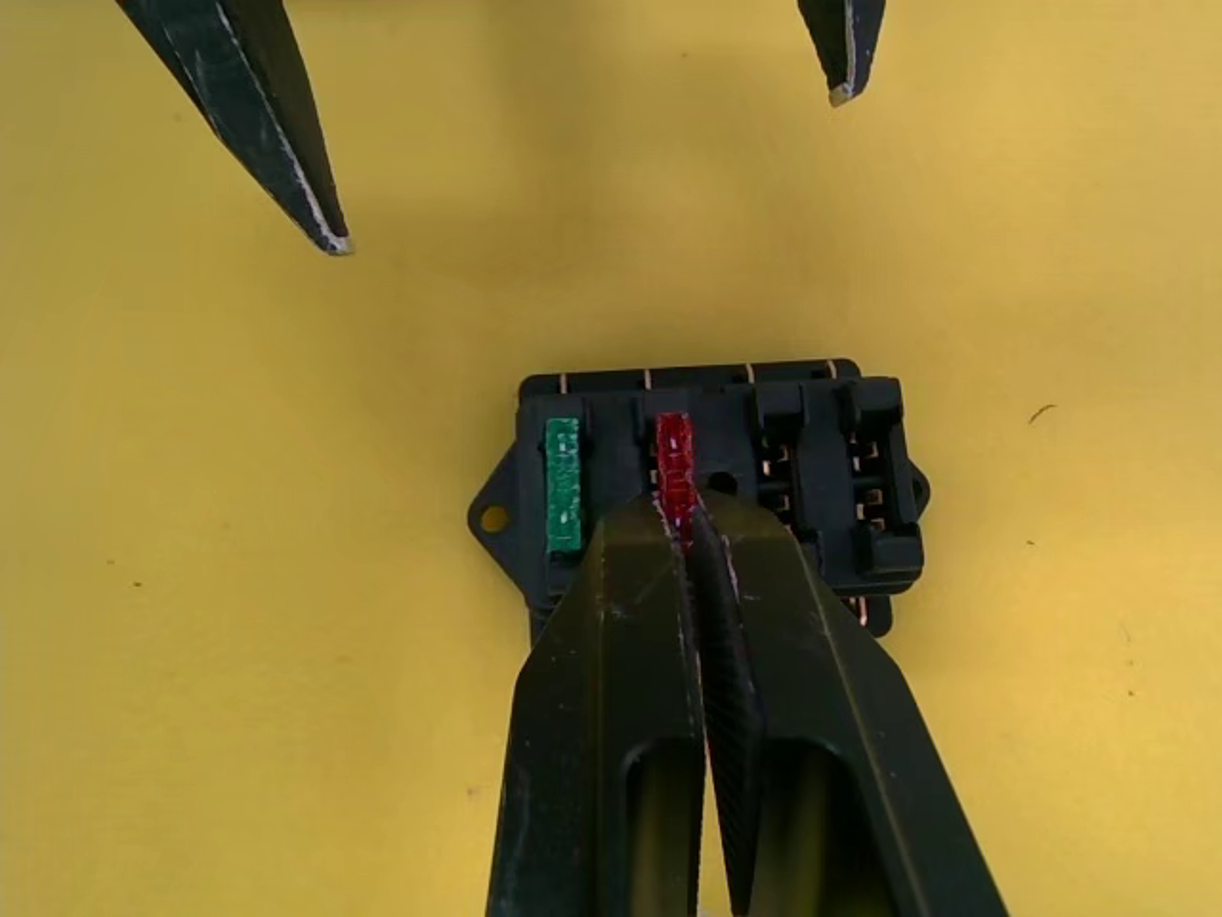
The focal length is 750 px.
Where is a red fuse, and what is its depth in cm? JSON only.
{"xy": [676, 463], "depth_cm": 10.2}
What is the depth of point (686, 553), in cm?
9.3
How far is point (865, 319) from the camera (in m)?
0.15
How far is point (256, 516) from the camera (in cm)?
13.5
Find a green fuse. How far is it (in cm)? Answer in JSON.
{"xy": [562, 440], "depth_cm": 11.8}
